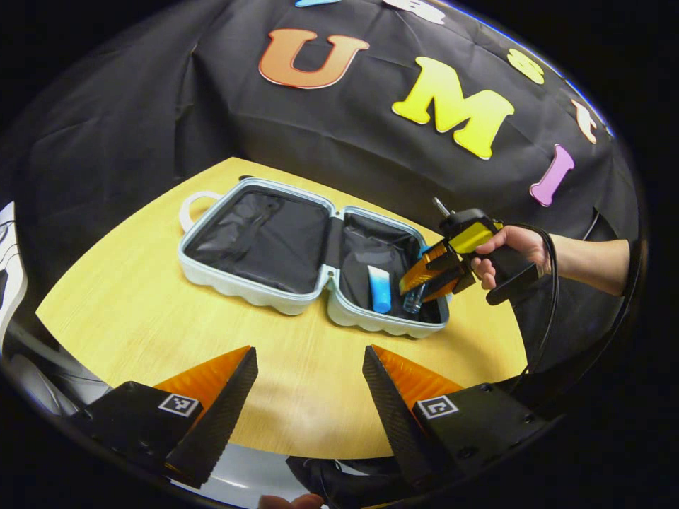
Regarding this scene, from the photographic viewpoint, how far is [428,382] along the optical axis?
89mm

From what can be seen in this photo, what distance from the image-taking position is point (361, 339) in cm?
31.7

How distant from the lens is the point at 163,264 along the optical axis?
263mm

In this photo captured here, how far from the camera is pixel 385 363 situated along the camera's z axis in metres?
0.114

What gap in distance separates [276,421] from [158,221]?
422mm

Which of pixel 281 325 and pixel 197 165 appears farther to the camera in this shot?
pixel 197 165

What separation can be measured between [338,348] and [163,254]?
31.9 cm

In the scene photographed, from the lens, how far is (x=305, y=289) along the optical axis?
0.278 m

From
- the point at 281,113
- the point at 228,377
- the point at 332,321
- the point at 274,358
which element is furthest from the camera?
the point at 281,113

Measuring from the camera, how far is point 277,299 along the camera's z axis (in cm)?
26.1

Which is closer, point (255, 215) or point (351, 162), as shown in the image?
point (255, 215)

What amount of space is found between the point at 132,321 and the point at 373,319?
0.324m

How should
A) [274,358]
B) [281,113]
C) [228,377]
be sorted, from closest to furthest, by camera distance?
[228,377] < [274,358] < [281,113]

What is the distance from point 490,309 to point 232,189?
2.451ft

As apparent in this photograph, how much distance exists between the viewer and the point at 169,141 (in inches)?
17.46

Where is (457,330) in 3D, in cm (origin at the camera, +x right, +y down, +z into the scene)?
(26.2, 18.6, 41.7)

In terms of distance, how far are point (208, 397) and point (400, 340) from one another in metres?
0.333

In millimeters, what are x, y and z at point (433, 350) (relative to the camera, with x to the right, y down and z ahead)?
(178, 197, 352)

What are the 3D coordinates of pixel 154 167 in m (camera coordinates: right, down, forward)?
(-0.556, -0.312, 0.459)

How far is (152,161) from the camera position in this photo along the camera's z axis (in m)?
0.439

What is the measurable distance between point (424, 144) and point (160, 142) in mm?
776

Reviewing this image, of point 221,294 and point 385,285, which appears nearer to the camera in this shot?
point 221,294

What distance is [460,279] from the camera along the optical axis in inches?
12.00
